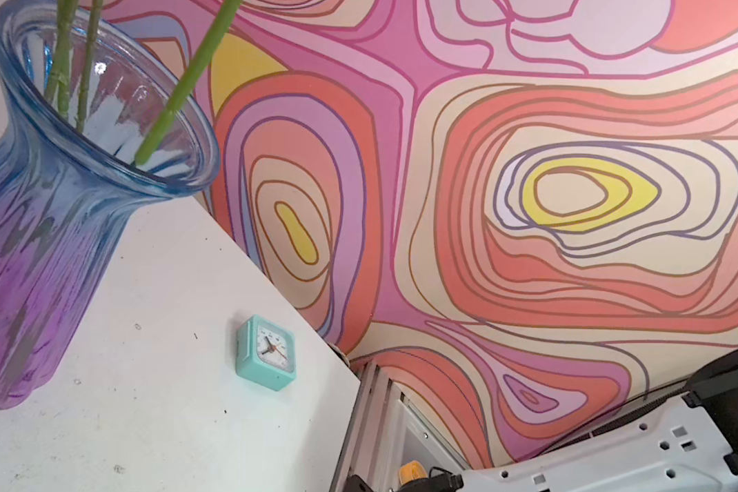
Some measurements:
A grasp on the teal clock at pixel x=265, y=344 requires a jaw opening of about 7 cm.
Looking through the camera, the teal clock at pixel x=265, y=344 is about 50 cm away.
